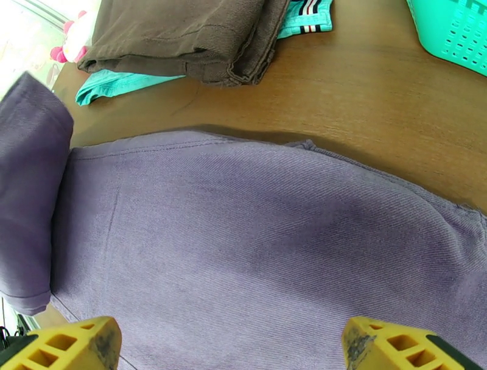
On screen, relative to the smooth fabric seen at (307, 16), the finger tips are lower.
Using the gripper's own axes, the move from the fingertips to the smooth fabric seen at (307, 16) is 57 millimeters to the right, 150 millimeters up and 169 millimeters forward.
